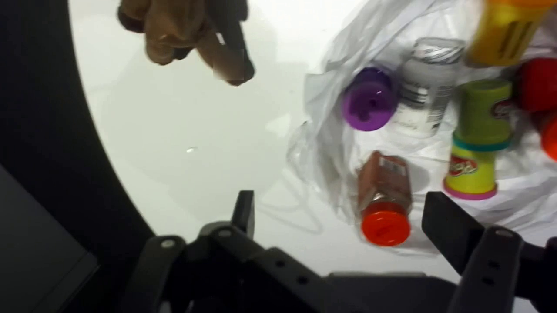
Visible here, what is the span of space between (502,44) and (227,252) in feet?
0.895

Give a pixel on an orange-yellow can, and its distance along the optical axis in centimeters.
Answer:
(500, 36), 25.1 centimeters

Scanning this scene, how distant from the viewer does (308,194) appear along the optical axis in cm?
43.5

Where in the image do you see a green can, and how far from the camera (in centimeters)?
(483, 110), 28.1 centimeters

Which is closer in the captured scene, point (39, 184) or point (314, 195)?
point (314, 195)

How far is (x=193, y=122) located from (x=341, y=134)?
0.192 m

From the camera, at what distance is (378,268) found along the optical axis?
0.482 metres

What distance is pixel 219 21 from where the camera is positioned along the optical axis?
13.30 inches

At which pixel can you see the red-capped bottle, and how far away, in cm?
(387, 197), 30.3 cm

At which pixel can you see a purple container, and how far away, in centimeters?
[368,107], 28.7 centimeters

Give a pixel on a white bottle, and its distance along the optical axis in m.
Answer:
(421, 93), 0.283 m

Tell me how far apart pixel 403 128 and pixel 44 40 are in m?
1.356

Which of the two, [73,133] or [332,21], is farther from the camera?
[73,133]

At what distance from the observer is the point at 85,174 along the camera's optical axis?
1523 mm

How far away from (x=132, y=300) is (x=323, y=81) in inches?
8.75

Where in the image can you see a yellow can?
(472, 172)

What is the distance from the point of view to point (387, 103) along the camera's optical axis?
28.4cm

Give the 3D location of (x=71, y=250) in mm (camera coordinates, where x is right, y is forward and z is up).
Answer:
(-1282, 1962, -565)

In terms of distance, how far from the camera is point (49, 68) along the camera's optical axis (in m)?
1.224

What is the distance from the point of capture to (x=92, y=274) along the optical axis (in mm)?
2034

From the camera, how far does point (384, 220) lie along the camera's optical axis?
0.288 metres

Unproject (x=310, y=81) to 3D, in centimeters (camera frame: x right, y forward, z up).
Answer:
(2.6, 26.8, 6.5)

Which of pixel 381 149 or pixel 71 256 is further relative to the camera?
pixel 71 256
